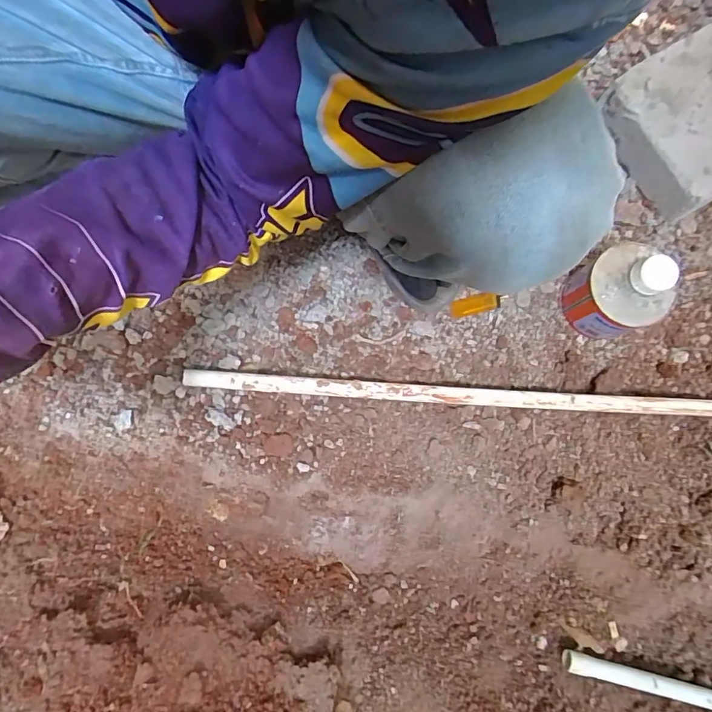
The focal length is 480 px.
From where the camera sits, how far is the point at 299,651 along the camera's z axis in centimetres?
59.3

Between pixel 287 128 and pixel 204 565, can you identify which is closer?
pixel 287 128

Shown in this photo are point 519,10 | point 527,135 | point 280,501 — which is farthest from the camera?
point 280,501

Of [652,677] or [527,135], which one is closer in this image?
[527,135]

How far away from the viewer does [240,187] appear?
0.271 metres

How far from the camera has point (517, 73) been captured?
17.7cm

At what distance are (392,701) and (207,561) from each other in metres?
0.293

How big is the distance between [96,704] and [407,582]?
380 mm

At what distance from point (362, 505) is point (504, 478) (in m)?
0.174

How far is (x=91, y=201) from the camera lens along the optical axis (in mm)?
259

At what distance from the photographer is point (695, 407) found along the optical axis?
0.560 m

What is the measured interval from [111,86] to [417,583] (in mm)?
649

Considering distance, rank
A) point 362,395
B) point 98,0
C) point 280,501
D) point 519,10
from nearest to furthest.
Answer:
point 519,10 < point 98,0 < point 362,395 < point 280,501

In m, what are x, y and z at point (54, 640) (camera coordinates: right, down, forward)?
(-0.343, 0.324, 0.548)

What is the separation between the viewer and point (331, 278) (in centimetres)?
62.8

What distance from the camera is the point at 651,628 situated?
626 millimetres

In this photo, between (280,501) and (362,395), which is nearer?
(362,395)

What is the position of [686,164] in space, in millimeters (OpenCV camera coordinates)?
(395, -228, 575)

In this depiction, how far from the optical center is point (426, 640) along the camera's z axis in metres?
0.625

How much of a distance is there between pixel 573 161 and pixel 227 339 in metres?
0.467

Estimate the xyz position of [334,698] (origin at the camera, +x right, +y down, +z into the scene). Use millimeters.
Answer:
(-24, 381, 536)

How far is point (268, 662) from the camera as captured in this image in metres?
0.565

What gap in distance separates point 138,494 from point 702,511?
0.715m
